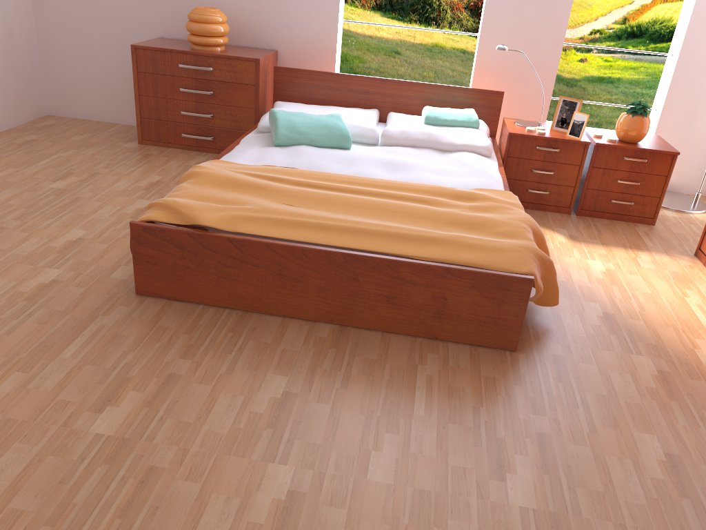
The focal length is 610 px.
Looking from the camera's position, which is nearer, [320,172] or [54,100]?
[320,172]

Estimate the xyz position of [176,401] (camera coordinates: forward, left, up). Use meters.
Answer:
(1.79, 0.52, -0.40)

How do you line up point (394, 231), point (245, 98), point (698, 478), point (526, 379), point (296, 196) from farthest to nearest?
point (245, 98)
point (296, 196)
point (394, 231)
point (526, 379)
point (698, 478)

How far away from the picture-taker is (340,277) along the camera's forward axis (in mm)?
2153

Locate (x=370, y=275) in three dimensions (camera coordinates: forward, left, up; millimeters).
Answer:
(2132, -61, -35)

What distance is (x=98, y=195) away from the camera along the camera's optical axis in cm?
316

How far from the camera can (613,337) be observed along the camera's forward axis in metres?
2.33

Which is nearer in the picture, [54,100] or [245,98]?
[245,98]

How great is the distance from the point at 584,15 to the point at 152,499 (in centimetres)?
545

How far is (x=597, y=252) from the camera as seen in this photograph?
3.05 meters

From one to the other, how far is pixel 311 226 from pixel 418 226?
0.40 metres

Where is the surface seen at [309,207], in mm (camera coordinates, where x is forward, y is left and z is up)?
(2388, 168, 225)

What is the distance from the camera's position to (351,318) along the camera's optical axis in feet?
7.29

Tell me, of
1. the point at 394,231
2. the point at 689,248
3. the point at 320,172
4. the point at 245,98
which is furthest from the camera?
the point at 245,98

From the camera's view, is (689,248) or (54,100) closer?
(689,248)

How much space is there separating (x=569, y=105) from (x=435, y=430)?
231 cm

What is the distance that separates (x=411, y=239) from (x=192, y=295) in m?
0.84

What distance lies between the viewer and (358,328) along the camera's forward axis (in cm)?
223

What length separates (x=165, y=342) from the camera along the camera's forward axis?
205 centimetres

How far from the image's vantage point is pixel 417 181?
109 inches

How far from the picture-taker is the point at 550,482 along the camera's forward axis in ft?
5.36

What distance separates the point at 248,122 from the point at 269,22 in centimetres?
69

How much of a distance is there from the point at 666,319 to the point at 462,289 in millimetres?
984
